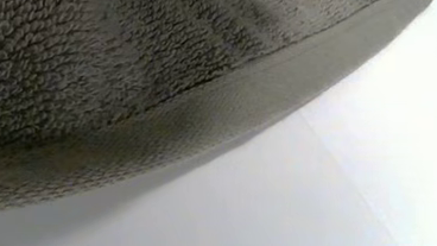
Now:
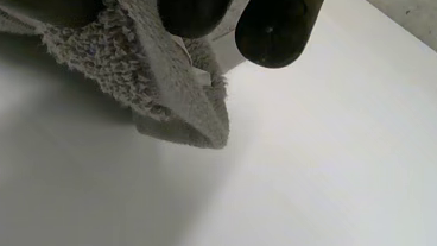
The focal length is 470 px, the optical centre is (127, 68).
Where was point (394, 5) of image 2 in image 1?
out of view
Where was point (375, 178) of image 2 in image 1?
out of view
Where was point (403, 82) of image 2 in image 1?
out of view
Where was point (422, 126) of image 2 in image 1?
out of view
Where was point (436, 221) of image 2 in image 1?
out of view
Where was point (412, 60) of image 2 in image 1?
out of view
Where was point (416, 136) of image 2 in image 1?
out of view
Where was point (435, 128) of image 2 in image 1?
out of view
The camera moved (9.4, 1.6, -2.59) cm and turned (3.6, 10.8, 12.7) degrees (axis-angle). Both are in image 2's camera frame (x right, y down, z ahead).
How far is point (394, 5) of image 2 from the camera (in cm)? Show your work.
Match in image 1: out of view, so can't triangulate
Depth: about 58.8 cm
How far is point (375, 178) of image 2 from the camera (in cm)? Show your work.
Match in image 1: out of view, so can't triangulate
Depth: about 29.2 cm
